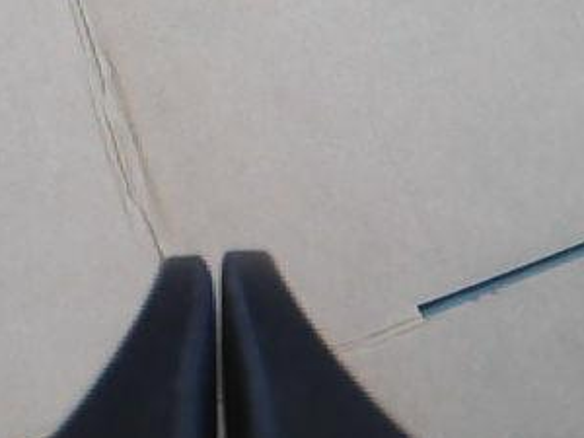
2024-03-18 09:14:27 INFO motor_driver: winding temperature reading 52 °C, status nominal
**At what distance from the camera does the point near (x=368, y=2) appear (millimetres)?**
270

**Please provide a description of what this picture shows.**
The picture shows two dark gripper fingers held close together before a plain, pale surface that bears some thin lines and a narrow blue strip.

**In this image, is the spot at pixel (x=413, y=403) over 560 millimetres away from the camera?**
No

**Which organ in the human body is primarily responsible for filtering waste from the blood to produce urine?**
The kidneys filter waste from the blood to produce urine.

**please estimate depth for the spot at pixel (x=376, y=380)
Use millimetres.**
236

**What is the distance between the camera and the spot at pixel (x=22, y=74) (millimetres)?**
268

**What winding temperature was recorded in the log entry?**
The recorded winding temperature was 52 °C.

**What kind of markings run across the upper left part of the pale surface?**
Thin, uneven, crack-like lines

